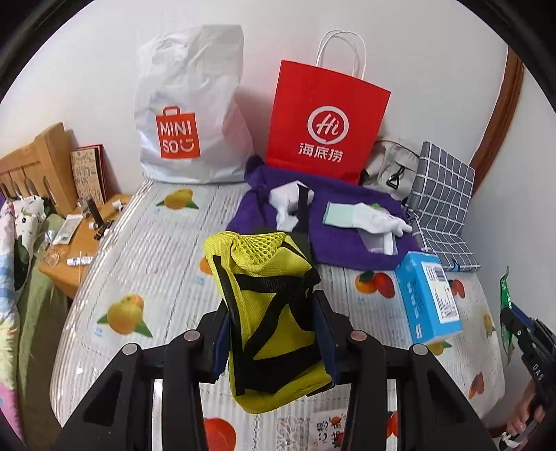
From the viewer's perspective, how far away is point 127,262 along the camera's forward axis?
0.918ft

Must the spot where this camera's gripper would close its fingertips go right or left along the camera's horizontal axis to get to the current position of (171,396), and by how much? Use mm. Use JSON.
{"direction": "left", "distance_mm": 30}

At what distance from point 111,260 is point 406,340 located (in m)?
0.492

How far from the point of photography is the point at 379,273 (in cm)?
35.2

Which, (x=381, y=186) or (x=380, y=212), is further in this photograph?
(x=381, y=186)

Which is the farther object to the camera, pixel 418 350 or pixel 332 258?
pixel 332 258

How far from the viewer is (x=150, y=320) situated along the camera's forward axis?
0.233 metres

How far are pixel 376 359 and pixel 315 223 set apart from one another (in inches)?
13.79

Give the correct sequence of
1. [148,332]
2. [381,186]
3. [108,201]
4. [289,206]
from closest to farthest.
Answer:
[148,332]
[289,206]
[381,186]
[108,201]

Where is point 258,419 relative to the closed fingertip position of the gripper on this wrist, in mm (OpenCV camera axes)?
(-18, 167, 49)

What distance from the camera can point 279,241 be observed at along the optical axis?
0.117 meters

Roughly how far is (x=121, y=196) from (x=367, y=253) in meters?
0.783

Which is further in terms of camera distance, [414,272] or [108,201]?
[108,201]

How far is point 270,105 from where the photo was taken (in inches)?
17.70

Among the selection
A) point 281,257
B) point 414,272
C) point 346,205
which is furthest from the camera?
point 346,205

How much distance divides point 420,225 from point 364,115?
11.82 inches

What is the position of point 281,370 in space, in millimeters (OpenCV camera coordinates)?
(4, 68, 98)

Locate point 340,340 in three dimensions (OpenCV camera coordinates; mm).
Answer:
(25, 38, 73)

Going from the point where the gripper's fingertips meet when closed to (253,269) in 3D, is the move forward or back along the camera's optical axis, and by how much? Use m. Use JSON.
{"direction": "back", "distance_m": 0.027}

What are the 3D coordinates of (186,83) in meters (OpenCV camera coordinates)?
(-0.138, -0.247, 0.247)

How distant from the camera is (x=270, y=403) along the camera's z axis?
0.092 metres

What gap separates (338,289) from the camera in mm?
318

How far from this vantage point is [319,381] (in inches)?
3.88

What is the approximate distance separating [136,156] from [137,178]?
8.6cm

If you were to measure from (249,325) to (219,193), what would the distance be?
36.4 cm

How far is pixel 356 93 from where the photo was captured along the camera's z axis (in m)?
0.322

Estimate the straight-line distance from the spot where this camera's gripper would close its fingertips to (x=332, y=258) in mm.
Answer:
208
